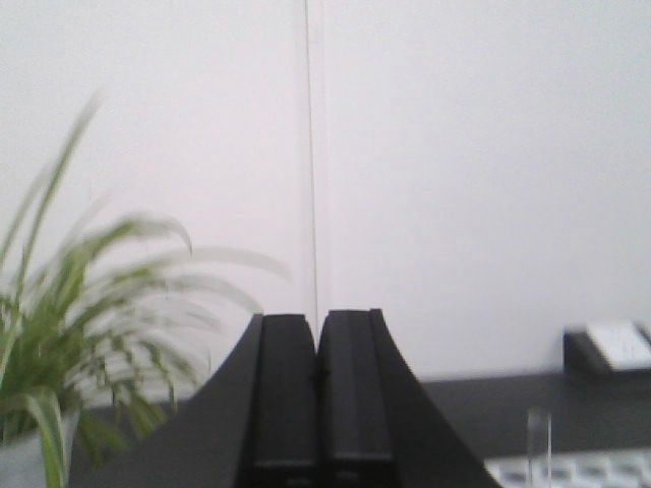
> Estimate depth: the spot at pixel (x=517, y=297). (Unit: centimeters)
89.9 centimeters.
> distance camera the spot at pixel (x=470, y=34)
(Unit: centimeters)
86.2 centimeters.
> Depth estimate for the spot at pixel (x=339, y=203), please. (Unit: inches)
33.4 inches.
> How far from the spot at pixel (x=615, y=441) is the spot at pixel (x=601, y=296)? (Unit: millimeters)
385 millimeters.
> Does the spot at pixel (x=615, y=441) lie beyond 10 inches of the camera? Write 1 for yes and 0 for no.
1
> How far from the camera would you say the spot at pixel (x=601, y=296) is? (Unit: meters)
0.919 meters.
